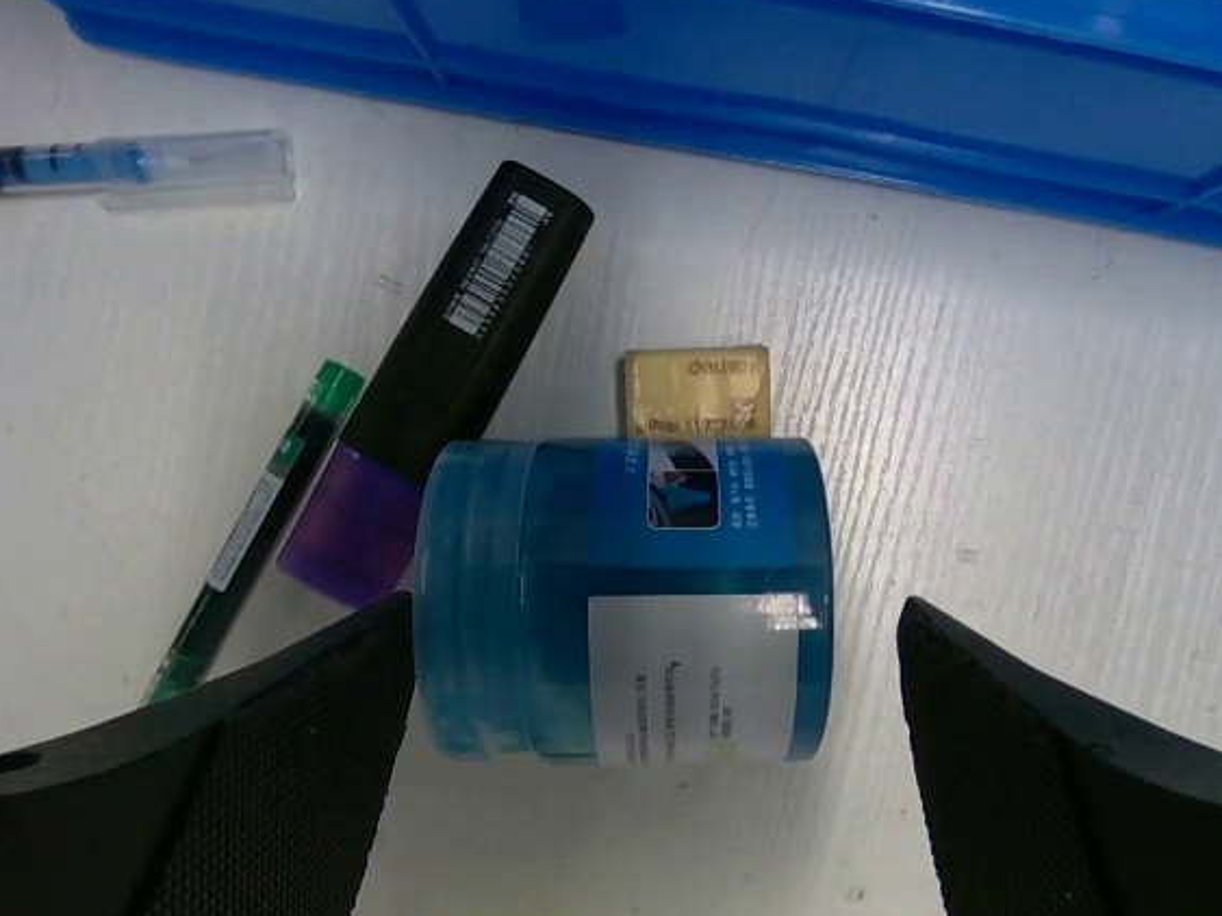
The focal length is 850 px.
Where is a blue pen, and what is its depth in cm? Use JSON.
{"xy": [226, 166], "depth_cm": 19.1}
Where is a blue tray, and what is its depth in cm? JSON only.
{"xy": [1210, 116], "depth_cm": 14.5}
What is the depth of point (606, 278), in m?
0.198
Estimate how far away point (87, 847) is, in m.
0.068
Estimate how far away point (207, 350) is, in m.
0.198
